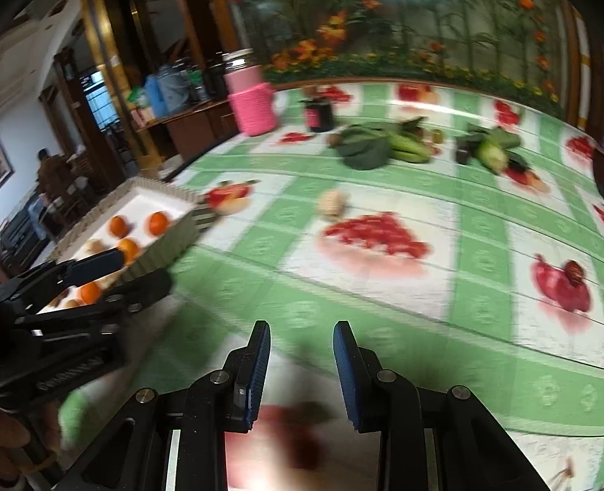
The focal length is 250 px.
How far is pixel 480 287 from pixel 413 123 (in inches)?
10.83

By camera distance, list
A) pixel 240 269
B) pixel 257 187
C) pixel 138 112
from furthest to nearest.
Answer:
pixel 138 112 → pixel 257 187 → pixel 240 269

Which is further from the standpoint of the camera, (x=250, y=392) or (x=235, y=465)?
(x=235, y=465)

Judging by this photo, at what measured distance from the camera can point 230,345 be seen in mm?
160

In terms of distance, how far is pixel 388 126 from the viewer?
33.1cm

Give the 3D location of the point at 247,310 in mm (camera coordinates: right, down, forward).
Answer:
(-41, 48, 181)

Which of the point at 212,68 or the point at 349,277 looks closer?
the point at 349,277

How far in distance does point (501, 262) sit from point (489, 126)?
1.198 ft

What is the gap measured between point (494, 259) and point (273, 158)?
32.0cm

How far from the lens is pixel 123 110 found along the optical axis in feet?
5.010

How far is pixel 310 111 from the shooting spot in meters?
0.402

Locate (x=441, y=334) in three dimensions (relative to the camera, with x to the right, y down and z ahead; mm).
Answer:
(92, 56, 139)

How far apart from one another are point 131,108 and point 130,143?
18.63 inches

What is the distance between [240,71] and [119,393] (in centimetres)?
51.1

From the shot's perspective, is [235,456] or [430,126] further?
[430,126]

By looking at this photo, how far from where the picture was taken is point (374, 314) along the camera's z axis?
0.160 metres

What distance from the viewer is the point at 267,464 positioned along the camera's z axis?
98 millimetres

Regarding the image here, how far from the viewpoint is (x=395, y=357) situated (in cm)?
13.6

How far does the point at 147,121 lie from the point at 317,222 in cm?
199.6

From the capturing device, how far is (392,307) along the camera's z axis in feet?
0.530

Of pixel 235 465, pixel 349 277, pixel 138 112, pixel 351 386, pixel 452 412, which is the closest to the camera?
pixel 452 412

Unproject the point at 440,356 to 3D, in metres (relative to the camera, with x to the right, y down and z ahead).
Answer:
(0.088, 0.067, 0.129)

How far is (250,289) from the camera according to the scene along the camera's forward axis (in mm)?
195
